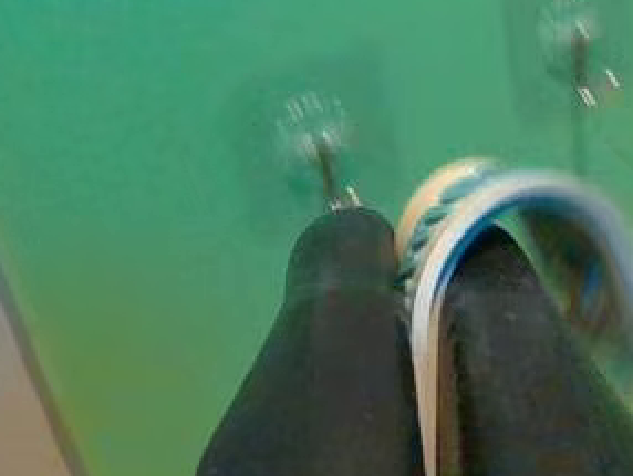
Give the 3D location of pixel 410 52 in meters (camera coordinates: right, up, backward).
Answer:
(0.025, 0.050, -0.240)

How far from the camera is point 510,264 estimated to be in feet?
0.261

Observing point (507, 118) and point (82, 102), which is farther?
point (507, 118)

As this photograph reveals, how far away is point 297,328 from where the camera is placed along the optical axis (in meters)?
0.074

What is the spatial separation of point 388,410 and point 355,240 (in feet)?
0.077

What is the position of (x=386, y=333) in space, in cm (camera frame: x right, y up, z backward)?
(0.6, -0.8, -7.3)

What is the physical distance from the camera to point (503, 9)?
0.248m

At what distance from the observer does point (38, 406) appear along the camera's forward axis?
0.752 feet

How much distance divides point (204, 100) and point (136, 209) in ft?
0.103

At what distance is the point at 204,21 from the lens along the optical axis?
21.4 cm

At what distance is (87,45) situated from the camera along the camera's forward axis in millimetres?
204

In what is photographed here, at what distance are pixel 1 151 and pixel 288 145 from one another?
71 millimetres

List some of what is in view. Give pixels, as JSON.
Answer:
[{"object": "key ring", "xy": [512, 233]}]

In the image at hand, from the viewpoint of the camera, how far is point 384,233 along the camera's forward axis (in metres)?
0.089

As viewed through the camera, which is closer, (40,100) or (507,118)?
(40,100)

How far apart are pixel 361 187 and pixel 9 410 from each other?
0.106m

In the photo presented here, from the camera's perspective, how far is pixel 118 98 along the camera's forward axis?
0.692 ft

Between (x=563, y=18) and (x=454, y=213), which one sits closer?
(x=454, y=213)
